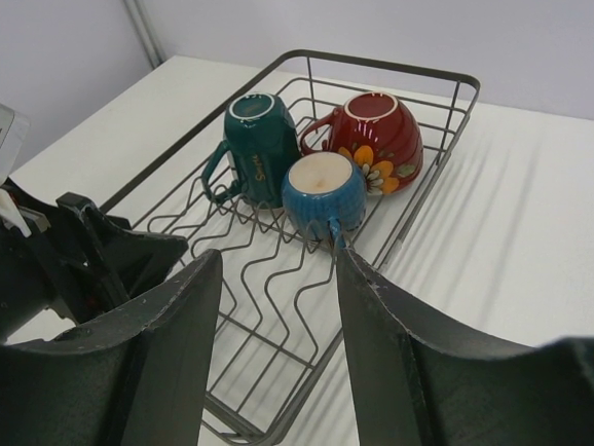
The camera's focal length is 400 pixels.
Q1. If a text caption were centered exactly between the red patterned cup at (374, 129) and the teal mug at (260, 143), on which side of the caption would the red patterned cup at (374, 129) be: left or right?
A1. Right

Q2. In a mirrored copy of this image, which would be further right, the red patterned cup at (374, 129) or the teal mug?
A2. The teal mug

